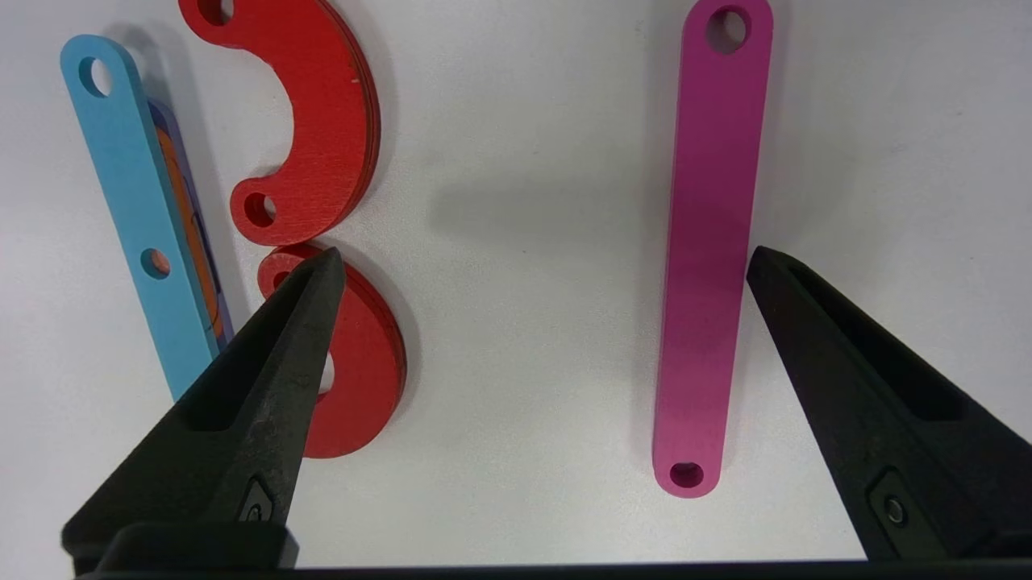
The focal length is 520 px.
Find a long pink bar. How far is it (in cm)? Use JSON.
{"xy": [721, 97], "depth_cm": 11.0}
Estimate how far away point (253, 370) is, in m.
0.085
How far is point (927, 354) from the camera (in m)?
0.127
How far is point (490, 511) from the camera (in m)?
0.171
